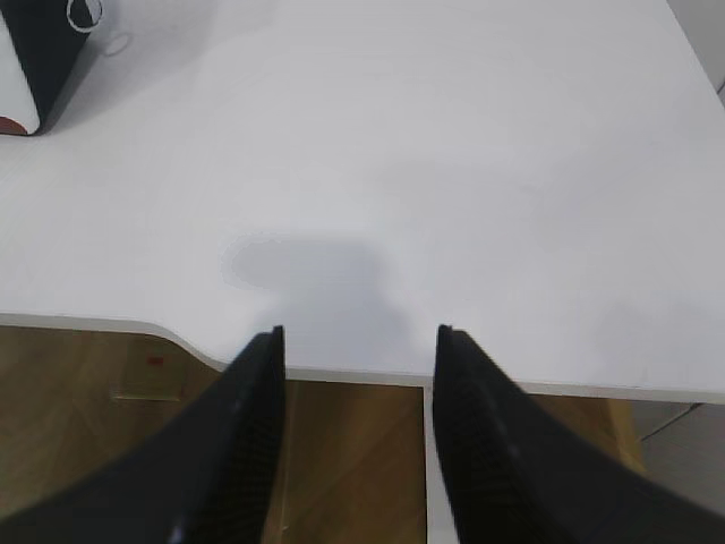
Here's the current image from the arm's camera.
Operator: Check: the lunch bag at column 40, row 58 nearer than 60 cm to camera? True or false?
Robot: True
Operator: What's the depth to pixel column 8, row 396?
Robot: 110.7 cm from the camera.
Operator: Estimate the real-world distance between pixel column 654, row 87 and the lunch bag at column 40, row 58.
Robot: Looks like 50.2 cm.
